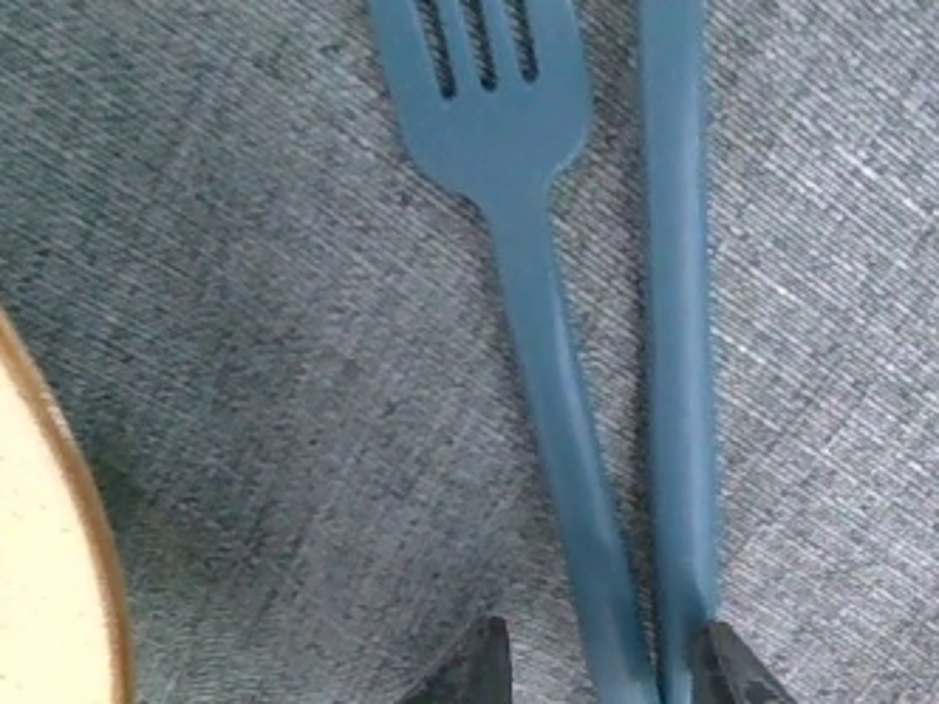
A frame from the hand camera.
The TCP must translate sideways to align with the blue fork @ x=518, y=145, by 0.9 cm to the left.
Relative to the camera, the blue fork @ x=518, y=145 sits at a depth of 12.7 cm.
